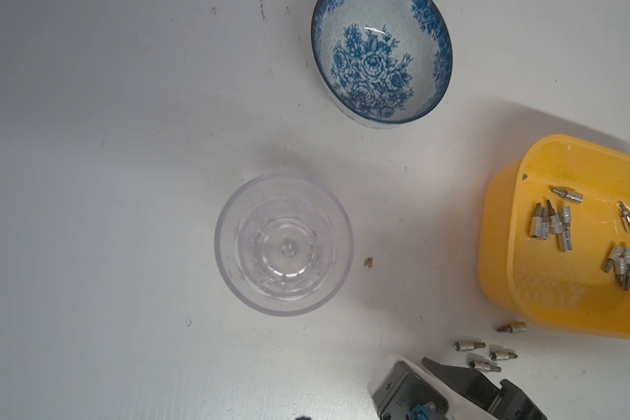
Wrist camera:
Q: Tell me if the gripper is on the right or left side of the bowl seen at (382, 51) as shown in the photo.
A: Left
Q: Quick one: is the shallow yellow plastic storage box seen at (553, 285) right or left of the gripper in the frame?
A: Right
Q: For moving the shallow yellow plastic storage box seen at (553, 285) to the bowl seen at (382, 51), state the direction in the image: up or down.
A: Up
